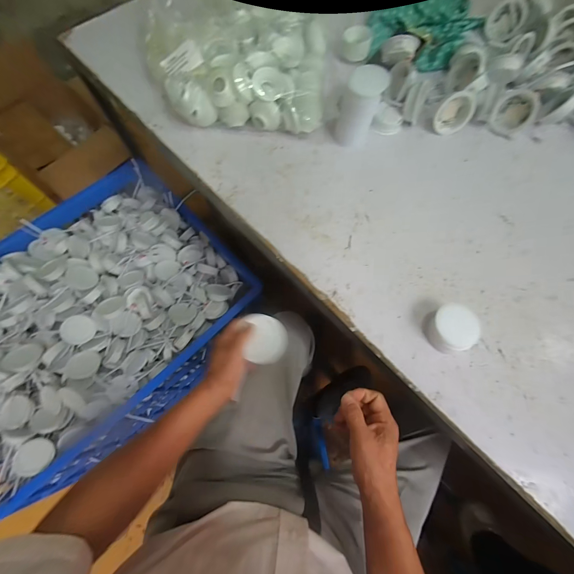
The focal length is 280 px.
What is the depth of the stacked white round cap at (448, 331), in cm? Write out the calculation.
Endpoints: (423, 328), (481, 328)
True span ≈ 8.5 cm
Apparent span = 481 - 423 = 58 px
Depth = focal length · true span / apparent span = 280 · 8.5 / 58 = 41.0 cm
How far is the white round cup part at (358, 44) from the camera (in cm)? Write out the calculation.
Endpoints: (356, 24), (356, 63)
True span ≈ 8.3 cm
Apparent span = 63 - 24 = 39 px
Depth = focal length · true span / apparent span = 280 · 8.3 / 39 = 59.6 cm
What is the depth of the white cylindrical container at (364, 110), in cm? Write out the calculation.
Endpoints: (376, 65), (341, 145)
True span ≈ 15.6 cm
Apparent span = √((376 - 341)² + (145 - 65)²) = 87 px
Depth = focal length · true span / apparent span = 280 · 15.6 / 87 = 50.2 cm
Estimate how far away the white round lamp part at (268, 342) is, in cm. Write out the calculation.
Endpoints: (263, 314), (263, 365)
True span ≈ 7.8 cm
Apparent span = 365 - 314 = 51 px
Depth = focal length · true span / apparent span = 280 · 7.8 / 51 = 42.8 cm
